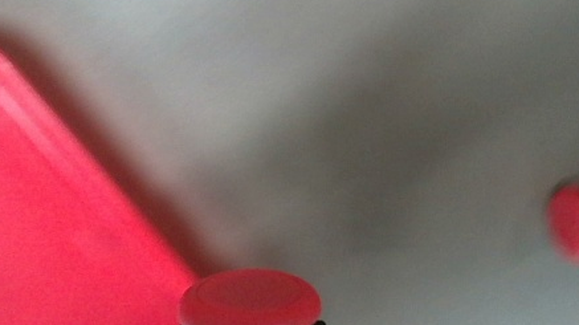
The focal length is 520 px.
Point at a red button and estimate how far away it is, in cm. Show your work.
Pixel: (252, 308)
Edge pixels: (179, 313), (321, 313)
Apparent size = 321 - 179 = 142 px
True size ≈ 3.6 cm
Depth = focal length · true size / apparent size = 520 · 3.6 / 142 = 13.2 cm
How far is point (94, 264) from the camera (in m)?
0.30
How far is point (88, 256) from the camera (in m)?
0.30
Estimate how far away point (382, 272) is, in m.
0.30
